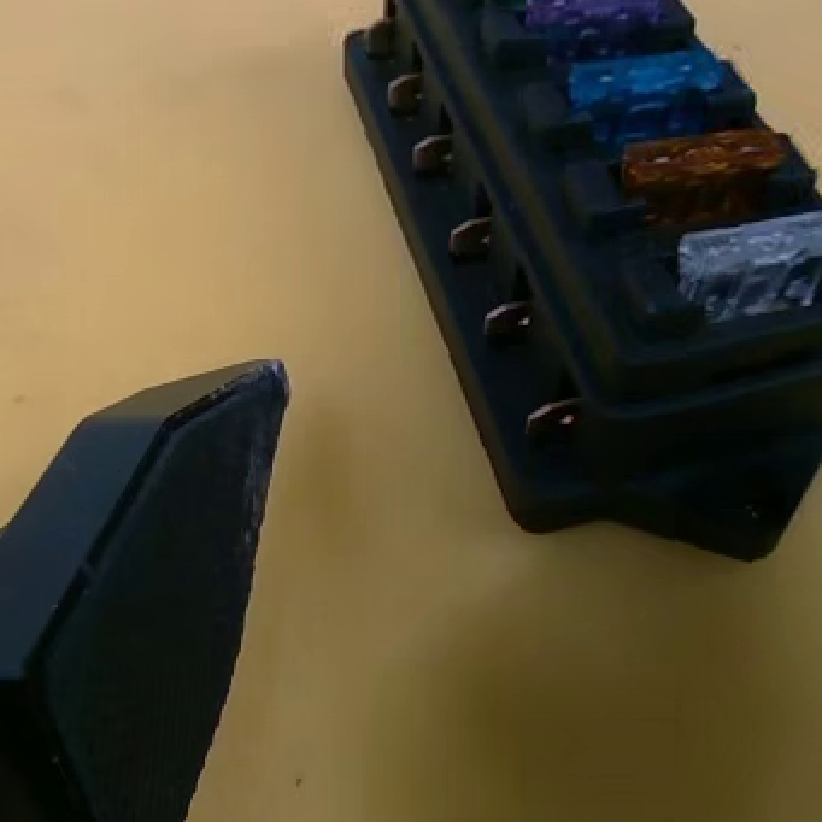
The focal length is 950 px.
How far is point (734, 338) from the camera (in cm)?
10.2
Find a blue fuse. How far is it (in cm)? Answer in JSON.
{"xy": [647, 97], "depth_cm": 11.9}
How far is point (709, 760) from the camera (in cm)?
10.0
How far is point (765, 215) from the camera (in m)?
0.110
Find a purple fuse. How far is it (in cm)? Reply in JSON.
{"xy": [603, 20], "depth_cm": 13.0}
